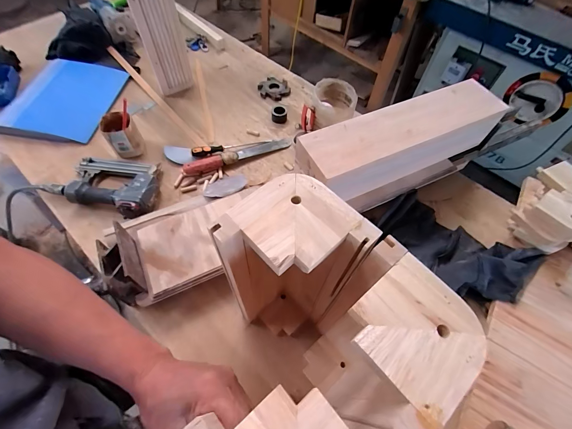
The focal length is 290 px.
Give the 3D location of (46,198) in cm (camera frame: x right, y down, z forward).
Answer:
(-56.6, -3.8, 68.5)

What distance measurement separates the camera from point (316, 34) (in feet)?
6.59

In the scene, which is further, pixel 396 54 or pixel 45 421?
pixel 396 54

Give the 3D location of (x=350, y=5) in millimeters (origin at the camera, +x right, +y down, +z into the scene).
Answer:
(379, -1226, 1700)

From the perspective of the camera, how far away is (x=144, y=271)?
55.6cm

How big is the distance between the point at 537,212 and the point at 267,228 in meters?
0.63

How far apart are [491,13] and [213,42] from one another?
1.22 m

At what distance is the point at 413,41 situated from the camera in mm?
1670

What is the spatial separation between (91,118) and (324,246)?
93.5cm

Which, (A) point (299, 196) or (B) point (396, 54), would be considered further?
(B) point (396, 54)

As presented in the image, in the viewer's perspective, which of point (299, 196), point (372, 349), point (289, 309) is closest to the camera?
point (372, 349)

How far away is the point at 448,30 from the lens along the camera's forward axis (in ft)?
4.76

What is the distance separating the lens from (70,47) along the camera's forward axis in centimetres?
88.7

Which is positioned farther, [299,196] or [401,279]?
[299,196]

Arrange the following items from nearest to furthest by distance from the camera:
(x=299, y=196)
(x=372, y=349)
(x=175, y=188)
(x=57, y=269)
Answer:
1. (x=372, y=349)
2. (x=299, y=196)
3. (x=57, y=269)
4. (x=175, y=188)

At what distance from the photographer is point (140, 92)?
89.2cm

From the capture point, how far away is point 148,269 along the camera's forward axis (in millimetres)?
556

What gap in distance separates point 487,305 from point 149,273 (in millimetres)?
681

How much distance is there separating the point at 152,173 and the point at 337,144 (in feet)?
1.47

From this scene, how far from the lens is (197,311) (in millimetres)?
587

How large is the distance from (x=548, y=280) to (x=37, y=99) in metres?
1.36

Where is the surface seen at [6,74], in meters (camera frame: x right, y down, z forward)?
(-0.816, -0.408, 0.845)

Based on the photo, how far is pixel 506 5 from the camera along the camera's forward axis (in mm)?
1308
